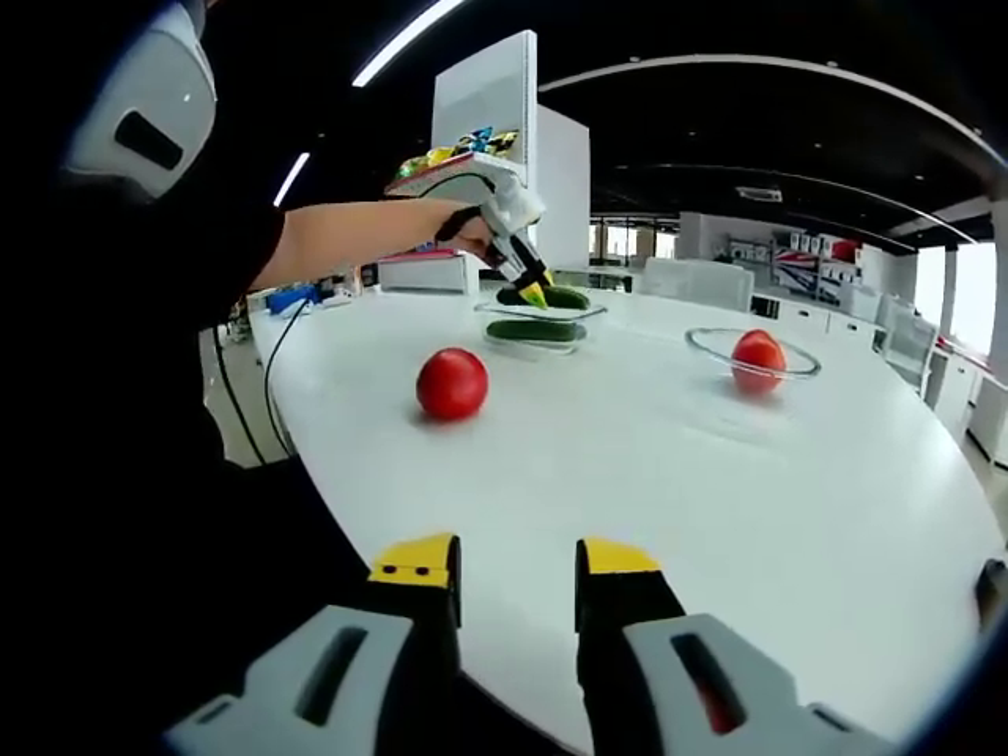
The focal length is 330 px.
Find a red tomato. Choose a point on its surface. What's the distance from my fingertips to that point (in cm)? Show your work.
Where the fingertips would meet: pixel (551, 514), depth ≈ 12.8 cm
Red tomato: pixel (452, 385), depth ≈ 29.6 cm
Forward = object depth - fingertip depth = 29.6 - 12.8 = 16.8 cm
Right of the fingertips ≈ -7.5 cm
Down from the fingertips ≈ -5.0 cm
Straight-line distance = √(forward² + right² + down²) = √(16.8² + (-7.5)² + (-5.0)²) = 19.1 cm
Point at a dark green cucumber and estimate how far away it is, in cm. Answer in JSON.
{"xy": [501, 329], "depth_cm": 53.7}
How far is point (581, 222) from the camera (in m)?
3.544
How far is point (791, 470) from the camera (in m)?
0.213
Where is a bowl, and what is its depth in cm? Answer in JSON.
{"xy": [715, 342], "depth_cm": 38.3}
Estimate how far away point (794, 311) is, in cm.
167.1
